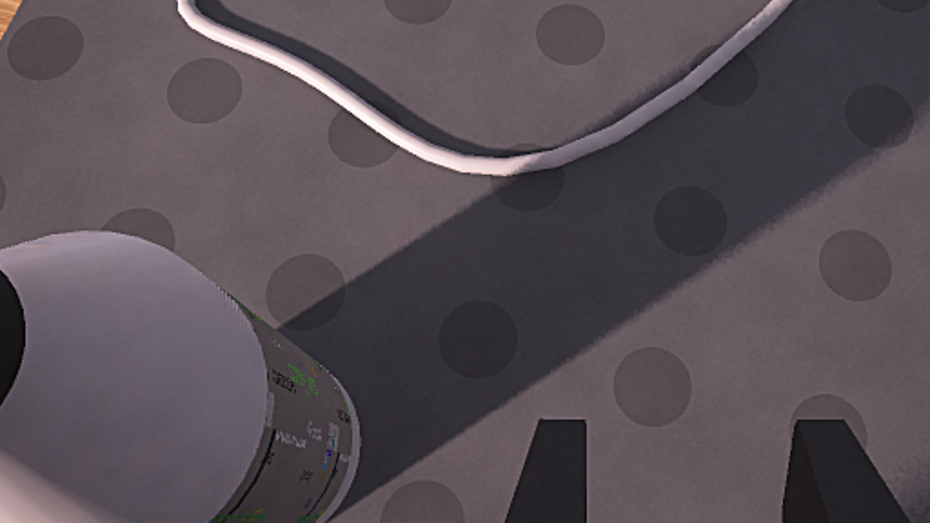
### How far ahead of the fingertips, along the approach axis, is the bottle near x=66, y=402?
Approx. 2.7 cm

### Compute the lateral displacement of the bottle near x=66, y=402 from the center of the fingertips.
Left by 8.5 cm

